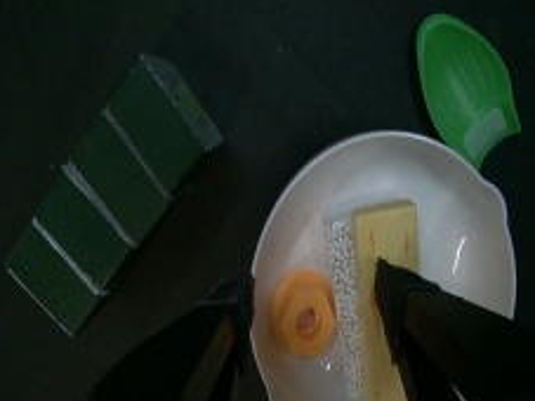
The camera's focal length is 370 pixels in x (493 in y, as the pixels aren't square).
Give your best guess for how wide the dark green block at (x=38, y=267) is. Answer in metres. My estimate is 0.019 m.
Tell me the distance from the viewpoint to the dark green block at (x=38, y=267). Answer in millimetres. 154 mm or so.
